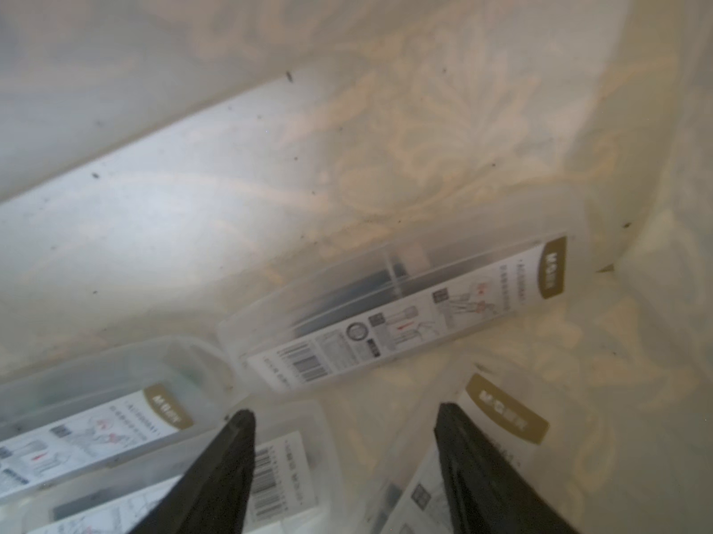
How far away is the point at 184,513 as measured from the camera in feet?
0.190

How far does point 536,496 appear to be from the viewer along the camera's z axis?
0.064m

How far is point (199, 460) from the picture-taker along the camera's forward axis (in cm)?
7.1

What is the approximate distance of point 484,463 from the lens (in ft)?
0.237

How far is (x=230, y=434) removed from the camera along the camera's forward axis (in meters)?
0.079

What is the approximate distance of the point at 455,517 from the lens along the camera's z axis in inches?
3.45

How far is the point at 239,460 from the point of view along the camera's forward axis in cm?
8.1

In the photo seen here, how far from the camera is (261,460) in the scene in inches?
5.46

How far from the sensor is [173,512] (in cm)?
5.8
